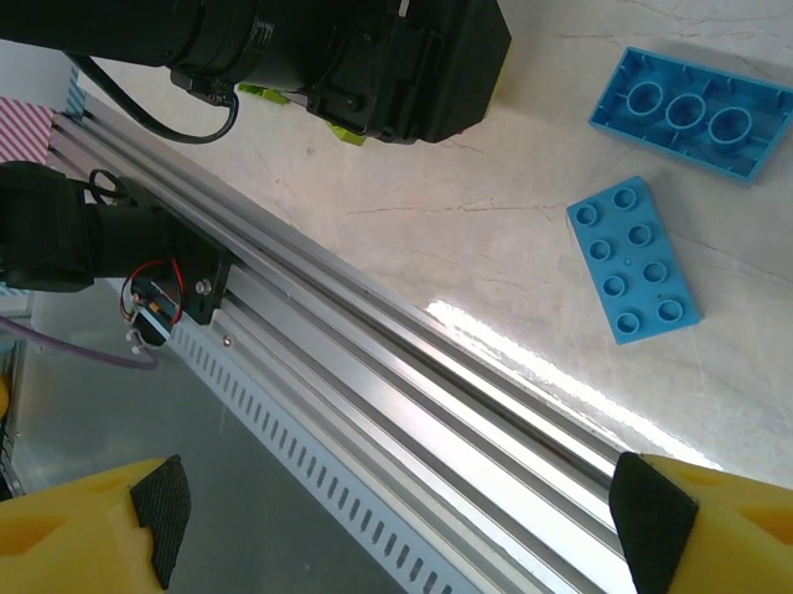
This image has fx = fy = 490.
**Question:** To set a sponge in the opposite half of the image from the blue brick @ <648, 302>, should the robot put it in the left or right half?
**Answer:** Left.

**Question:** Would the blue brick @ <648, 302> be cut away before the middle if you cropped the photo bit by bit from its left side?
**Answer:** No.

